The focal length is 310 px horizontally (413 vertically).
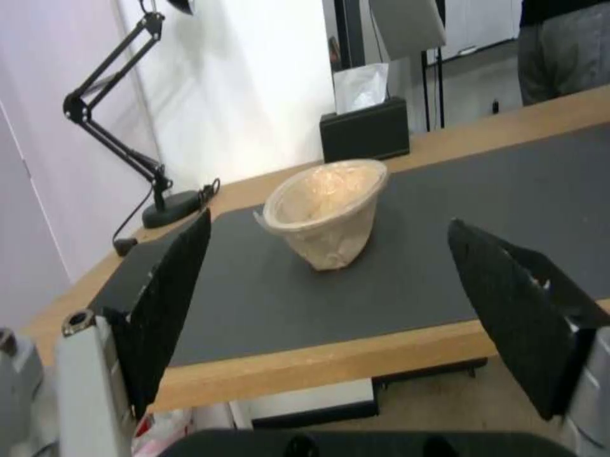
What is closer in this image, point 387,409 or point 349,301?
point 349,301

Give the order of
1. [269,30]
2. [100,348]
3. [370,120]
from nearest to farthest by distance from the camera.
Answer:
[100,348] → [370,120] → [269,30]

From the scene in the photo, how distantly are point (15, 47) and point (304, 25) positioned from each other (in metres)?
0.782

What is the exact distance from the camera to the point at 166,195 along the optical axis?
0.917 metres

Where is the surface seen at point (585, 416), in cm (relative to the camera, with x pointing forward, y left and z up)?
(6.8, -6.2, -3.1)

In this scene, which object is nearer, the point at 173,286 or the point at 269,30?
the point at 173,286

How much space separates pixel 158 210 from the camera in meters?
0.742

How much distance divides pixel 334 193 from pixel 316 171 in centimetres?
3.8

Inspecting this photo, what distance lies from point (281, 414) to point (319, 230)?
101.3cm

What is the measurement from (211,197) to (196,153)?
0.469 feet

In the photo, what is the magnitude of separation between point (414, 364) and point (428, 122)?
268.6cm

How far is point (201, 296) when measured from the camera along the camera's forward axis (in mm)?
415

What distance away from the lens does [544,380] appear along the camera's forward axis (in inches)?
3.04

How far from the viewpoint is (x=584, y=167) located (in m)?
0.441

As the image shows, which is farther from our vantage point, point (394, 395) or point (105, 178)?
point (394, 395)

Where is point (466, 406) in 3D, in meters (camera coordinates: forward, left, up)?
(1.095, -0.579, -0.473)

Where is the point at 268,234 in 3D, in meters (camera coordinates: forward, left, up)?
(0.518, 0.060, -0.004)

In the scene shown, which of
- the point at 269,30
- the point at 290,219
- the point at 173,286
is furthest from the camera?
the point at 269,30

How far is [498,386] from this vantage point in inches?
44.37

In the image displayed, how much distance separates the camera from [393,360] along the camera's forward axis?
0.273 m

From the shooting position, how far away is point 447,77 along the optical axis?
2.604 m

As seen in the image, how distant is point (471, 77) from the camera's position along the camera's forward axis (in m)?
2.597
